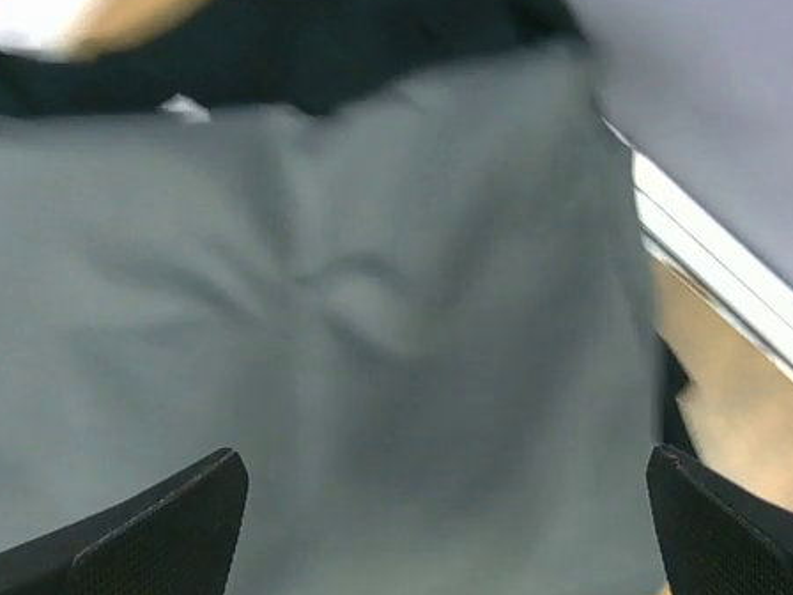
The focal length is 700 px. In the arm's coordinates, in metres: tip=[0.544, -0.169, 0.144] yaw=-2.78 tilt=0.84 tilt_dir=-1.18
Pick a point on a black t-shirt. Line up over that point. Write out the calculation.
Black t-shirt: at (379, 36)
Going straight down, the gripper lands at: (460, 425)
Gap right in the picture ≈ -0.027 m
Gap up in the picture ≈ 0.133 m
Picture right, in the arm's axes = (cos(yaw), sin(yaw)) = (cos(-2.78), sin(-2.78)) = (-0.935, -0.354)
Picture up, in the arm's axes = (-sin(yaw), cos(yaw)) = (0.354, -0.935)
Move = gap right · picture right + gap up · picture up = -0.027 · (-0.935, -0.354) + 0.133 · (0.354, -0.935) = (0.072, -0.115) m
Goal = tip + move = (0.544, -0.169) + (0.072, -0.115) = (0.616, -0.284) m
Length of the move = √(0.072² + (-0.115)²) = 0.136 m
Lined up before the move (within 0.02 m)? 0.136 ≥ 0.02, so no
